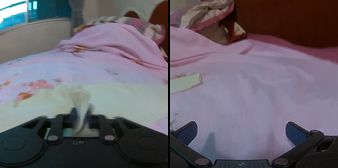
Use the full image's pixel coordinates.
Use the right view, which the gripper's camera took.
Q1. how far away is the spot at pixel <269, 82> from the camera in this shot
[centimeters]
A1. 28.8

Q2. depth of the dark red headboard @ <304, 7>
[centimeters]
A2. 43.2

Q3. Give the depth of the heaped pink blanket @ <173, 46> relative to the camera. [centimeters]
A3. 49.6

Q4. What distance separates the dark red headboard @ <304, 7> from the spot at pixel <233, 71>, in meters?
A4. 0.375

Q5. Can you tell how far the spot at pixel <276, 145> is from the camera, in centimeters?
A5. 14.9

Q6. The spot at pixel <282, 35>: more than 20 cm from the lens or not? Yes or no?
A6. yes

